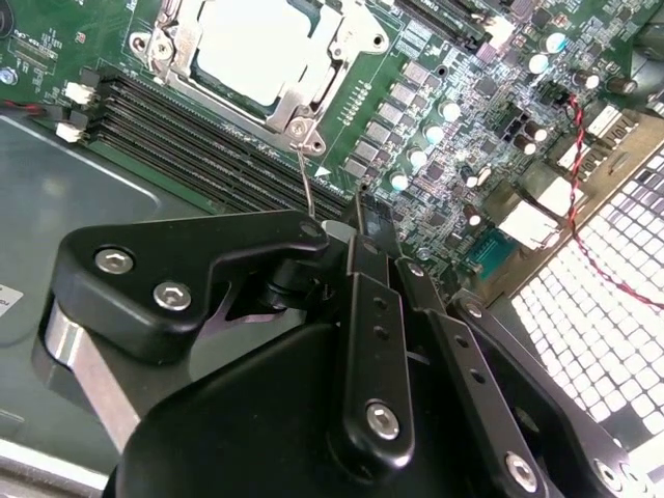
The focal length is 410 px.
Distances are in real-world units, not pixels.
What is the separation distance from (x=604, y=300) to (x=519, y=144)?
8.1 cm

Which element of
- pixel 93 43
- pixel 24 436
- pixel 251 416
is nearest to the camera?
pixel 251 416

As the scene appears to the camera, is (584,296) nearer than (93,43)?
Yes

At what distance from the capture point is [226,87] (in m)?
0.190

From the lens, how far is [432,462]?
0.069 meters

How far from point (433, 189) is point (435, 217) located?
1.6 cm

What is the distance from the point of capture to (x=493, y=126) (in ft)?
0.646

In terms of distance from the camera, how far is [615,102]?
18.6 centimetres

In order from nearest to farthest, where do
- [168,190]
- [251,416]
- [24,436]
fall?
[251,416] → [24,436] → [168,190]

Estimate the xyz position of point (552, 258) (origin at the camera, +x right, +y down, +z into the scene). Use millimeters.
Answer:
(103, 6, 189)

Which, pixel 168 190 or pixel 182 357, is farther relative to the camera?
pixel 168 190

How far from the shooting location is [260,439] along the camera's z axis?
0.199ft

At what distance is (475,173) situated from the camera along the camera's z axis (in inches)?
8.16

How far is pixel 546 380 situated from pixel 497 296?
11.4 cm

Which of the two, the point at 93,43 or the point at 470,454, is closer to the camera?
the point at 470,454

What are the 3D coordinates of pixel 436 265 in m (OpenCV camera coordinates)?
(0.061, 0.011, 0.236)

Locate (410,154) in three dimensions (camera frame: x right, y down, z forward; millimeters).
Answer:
(39, -45, 202)

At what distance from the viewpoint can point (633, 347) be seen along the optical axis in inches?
5.31

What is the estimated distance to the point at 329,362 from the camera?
8.1cm

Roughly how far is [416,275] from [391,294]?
0.027 m

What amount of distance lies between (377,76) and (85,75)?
0.129 meters

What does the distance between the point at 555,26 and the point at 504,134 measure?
0.159 ft

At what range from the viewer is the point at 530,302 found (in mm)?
189
